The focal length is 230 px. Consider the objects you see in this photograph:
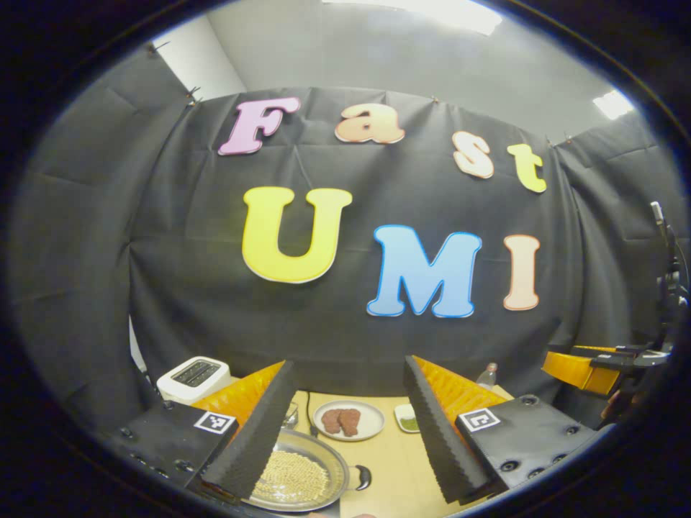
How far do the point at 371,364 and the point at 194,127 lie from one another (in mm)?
1310

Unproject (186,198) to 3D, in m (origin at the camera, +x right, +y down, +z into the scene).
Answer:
(-0.585, -0.256, 0.678)

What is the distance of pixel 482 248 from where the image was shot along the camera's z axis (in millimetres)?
712

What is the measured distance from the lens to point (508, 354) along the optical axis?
2.229 ft

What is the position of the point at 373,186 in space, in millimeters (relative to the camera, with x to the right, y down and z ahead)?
(94, -272, 724)

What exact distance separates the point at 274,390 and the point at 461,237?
766 mm

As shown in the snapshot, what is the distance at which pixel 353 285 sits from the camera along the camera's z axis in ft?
2.303

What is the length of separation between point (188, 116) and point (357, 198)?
0.959 meters

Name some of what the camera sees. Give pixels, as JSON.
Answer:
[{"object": "steel pot", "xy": [298, 476]}]

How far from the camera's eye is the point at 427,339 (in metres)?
0.698

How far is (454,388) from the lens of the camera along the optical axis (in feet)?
0.274

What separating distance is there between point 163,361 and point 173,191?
0.779 m

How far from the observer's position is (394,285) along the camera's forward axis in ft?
2.309

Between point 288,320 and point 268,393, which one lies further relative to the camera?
point 288,320

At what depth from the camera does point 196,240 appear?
0.677m

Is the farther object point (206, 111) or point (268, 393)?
point (206, 111)

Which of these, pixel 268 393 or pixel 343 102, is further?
pixel 343 102

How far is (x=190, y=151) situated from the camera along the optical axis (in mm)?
687
